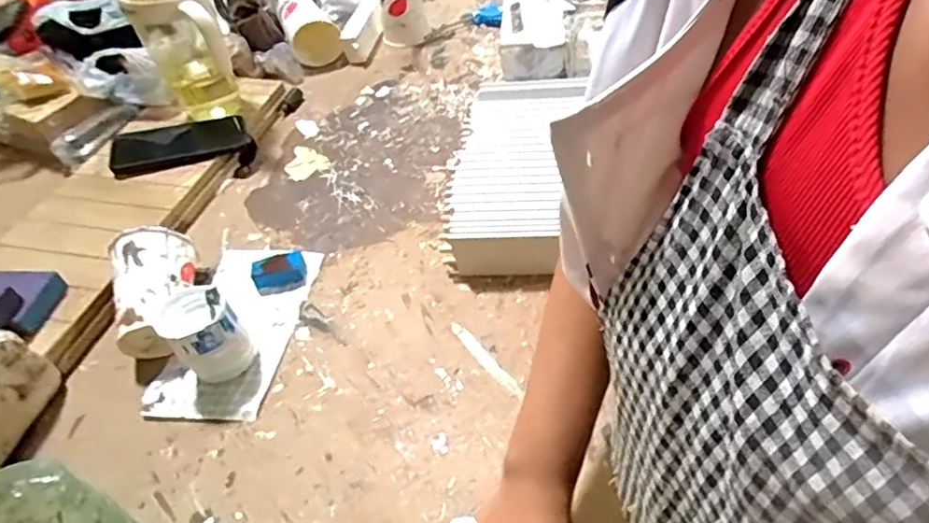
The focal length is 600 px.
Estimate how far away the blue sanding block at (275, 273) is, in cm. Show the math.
Edges: (251, 277), (306, 265)
Actual size ≈ 6.7 cm
Size in pixels = √((306 - 251)² + (277 - 265)²) = 56 px
Depth = focal length · actual size / size in pixels = 600 · 6.7 / 56 = 71.8 cm
